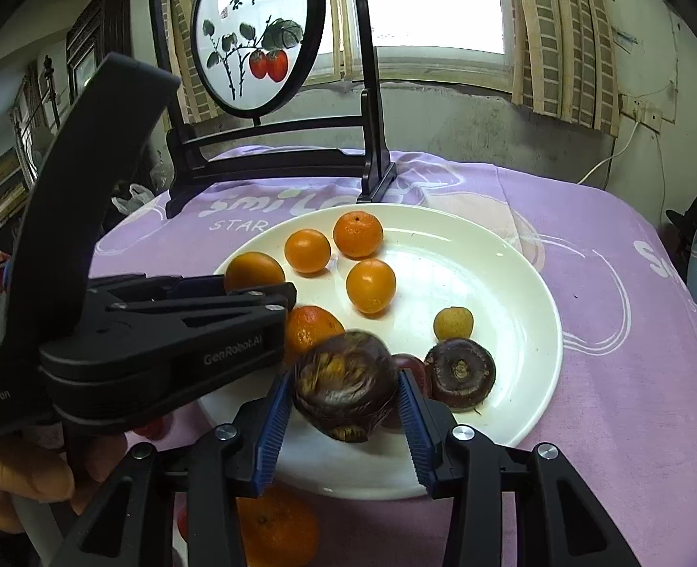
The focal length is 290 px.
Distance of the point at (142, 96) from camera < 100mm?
Yes.
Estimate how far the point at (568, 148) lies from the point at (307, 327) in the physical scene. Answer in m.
1.015m.
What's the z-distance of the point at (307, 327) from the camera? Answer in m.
0.162m.
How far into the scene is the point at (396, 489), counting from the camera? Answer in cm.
9.7cm.
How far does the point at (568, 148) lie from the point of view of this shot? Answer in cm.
68.0cm.
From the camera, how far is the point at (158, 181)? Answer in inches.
50.0in.
